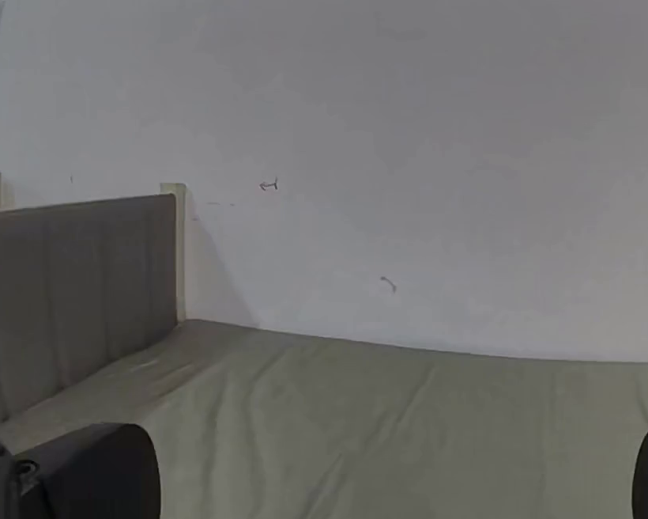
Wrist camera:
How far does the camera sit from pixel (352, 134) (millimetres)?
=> 1087mm
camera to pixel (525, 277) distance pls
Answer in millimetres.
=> 1043mm
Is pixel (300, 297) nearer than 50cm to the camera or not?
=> no
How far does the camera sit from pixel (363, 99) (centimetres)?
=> 106.4cm
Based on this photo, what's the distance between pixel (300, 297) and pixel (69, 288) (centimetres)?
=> 58.7cm
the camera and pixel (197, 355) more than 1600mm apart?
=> no
